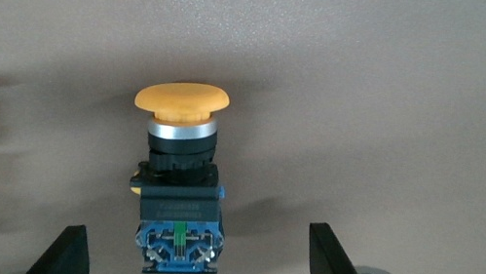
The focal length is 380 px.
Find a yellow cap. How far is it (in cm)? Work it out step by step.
Pixel: (176, 102)
Edges: (135, 103), (228, 103)
Span in the image = 228 - 135 = 93 px
Real span: about 4.1 cm
Distance from the camera = focal length * real span / span in the image = 380 * 4.1 / 93 = 16.8 cm
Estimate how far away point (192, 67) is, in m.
0.18
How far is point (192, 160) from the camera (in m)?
0.16
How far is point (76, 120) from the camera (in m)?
0.18
